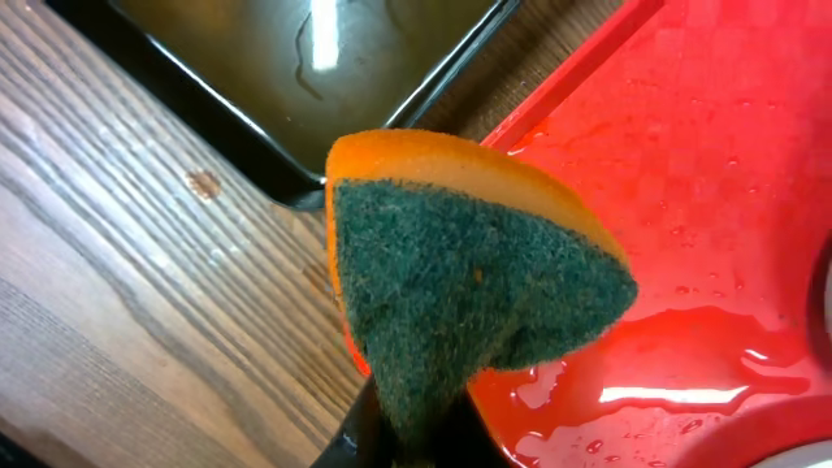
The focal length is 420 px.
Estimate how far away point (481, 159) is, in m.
0.075
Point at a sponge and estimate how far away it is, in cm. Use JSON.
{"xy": [469, 272], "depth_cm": 6.9}
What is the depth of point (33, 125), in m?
0.198
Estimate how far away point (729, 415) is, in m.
0.219
